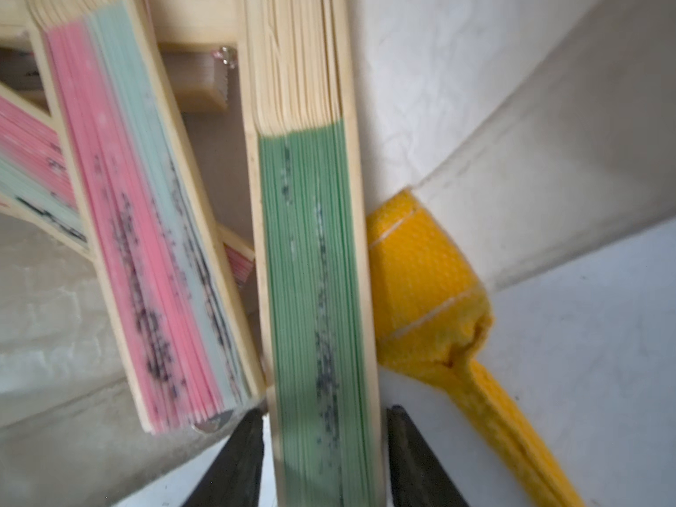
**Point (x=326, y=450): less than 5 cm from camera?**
no

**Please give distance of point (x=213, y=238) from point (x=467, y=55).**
approximately 8.4 cm

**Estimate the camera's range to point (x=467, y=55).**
approximately 8.5 cm

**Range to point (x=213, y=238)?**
approximately 7.6 cm

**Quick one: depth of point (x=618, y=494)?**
approximately 8.5 cm

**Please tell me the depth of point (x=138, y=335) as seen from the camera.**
approximately 7.2 cm

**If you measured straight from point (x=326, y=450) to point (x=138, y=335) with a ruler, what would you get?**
approximately 5.6 cm

